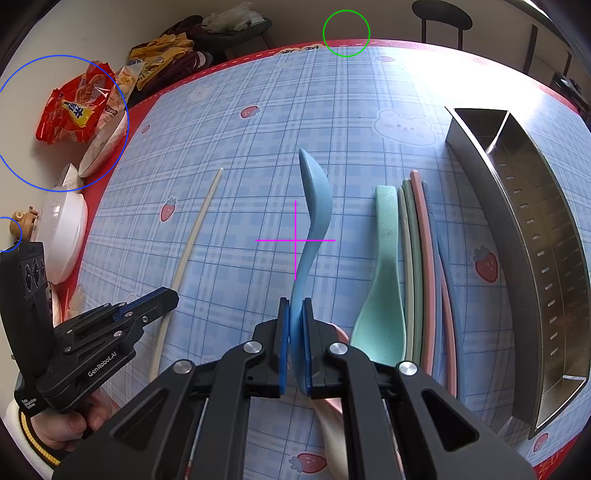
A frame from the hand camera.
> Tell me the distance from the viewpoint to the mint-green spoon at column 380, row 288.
It's 13.7 cm away.
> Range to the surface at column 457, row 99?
Approximately 18.2 cm.
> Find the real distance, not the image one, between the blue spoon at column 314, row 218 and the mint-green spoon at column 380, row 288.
About 6.5 cm, straight-line.
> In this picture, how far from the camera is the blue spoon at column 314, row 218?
Estimated at 11.7 cm.
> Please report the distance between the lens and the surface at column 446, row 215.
Estimated at 15.2 cm.
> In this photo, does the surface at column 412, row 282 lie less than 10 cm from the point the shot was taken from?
no
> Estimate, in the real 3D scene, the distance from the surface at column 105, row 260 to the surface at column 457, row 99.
About 52.9 cm, straight-line.
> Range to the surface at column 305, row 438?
Looks like 12.6 cm.
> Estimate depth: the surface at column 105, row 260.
25.3 cm.
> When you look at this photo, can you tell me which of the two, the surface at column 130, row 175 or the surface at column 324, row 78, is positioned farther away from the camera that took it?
The surface at column 130, row 175, it's more distant.
